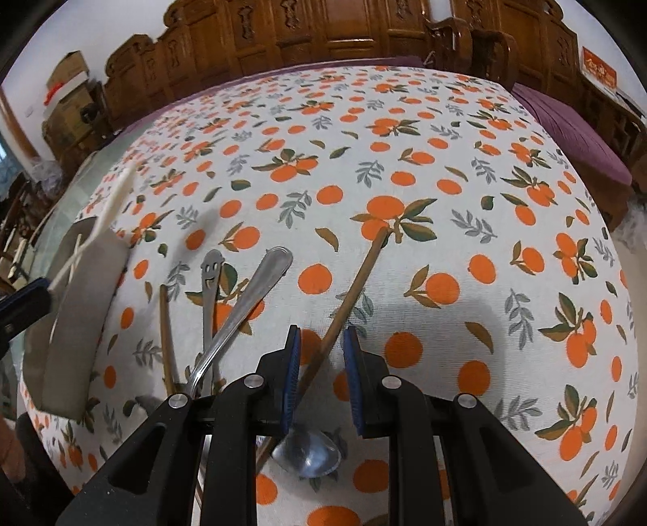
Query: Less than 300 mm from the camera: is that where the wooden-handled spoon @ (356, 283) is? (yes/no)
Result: yes
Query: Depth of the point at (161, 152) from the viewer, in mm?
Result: ~327 mm
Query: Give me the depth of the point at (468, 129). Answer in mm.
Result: ~217 mm
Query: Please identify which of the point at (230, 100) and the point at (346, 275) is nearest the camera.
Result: the point at (346, 275)
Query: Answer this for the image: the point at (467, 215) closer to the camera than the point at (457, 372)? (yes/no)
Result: no
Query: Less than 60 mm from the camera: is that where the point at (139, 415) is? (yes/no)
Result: no
